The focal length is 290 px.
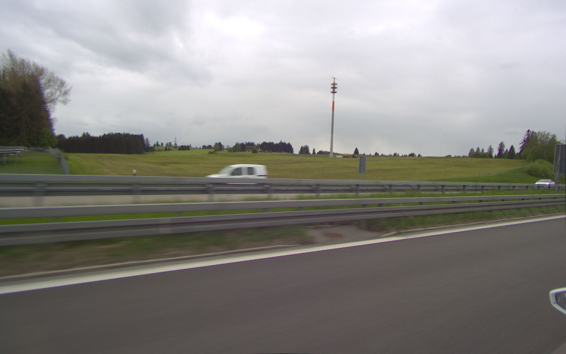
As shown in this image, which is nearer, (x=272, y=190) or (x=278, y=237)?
(x=278, y=237)

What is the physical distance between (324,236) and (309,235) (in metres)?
1.14

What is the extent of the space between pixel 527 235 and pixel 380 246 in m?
5.19

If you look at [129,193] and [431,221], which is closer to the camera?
[129,193]

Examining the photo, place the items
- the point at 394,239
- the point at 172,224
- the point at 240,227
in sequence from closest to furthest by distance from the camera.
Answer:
the point at 172,224 → the point at 240,227 → the point at 394,239

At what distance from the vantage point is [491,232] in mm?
8866

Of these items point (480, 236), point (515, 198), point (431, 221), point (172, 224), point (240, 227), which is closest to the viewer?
point (172, 224)

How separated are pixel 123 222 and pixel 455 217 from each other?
1024 cm

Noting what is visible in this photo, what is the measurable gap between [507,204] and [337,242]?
1035cm

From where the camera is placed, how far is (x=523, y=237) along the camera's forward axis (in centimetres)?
810

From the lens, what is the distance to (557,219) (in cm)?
1253

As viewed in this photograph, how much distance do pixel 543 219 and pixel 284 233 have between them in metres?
12.4

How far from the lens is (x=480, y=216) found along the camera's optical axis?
435 inches

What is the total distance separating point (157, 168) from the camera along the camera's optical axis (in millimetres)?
54280

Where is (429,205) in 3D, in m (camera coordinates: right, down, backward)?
(5.15, 0.89, -10.39)

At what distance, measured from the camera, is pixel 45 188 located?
6.93 m

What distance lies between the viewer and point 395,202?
920cm

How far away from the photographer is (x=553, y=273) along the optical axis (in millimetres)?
4947

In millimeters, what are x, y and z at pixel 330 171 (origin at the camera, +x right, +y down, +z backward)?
(11366, -1771, -72304)

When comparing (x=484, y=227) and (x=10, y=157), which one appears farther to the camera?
(x=10, y=157)

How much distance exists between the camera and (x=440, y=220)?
9677 mm

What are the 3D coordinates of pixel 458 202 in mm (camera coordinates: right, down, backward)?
(6714, 879, -11260)

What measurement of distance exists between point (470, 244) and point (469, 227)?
312cm
